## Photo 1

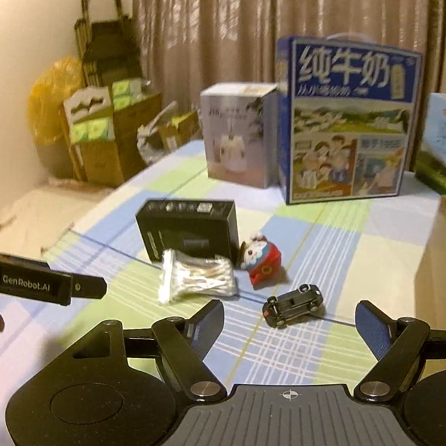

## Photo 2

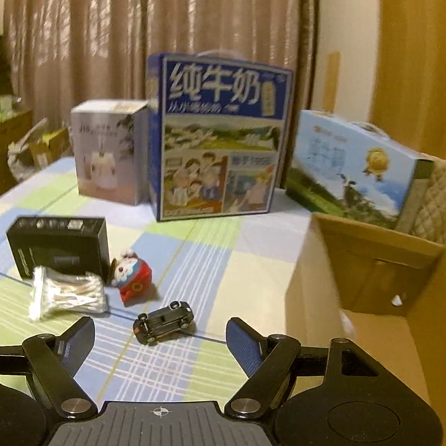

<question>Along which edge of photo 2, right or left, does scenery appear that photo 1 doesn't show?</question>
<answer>right</answer>
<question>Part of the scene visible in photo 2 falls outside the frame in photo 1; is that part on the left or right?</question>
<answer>right</answer>
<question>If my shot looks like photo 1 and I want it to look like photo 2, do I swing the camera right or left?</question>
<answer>right</answer>
